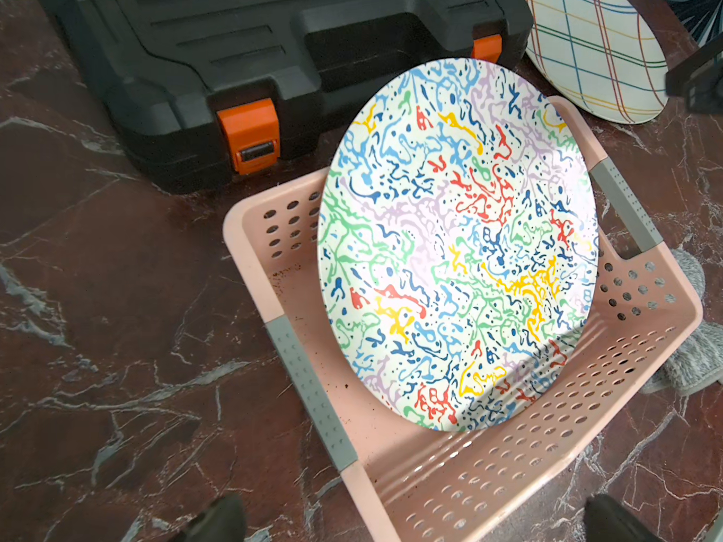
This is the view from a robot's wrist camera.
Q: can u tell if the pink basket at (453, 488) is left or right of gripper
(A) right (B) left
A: (A)
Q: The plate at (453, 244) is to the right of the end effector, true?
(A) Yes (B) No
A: (A)
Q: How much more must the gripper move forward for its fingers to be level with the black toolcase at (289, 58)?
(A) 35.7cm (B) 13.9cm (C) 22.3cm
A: (C)
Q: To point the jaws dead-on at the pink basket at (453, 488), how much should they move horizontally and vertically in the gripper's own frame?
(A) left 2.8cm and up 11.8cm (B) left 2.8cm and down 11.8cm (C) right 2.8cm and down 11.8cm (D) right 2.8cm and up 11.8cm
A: (C)
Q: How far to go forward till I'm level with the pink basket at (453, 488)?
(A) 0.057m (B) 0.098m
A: (B)
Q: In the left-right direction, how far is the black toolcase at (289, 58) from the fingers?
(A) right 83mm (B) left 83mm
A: (B)
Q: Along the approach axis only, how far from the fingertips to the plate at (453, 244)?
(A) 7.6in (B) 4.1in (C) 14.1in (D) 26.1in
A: (A)
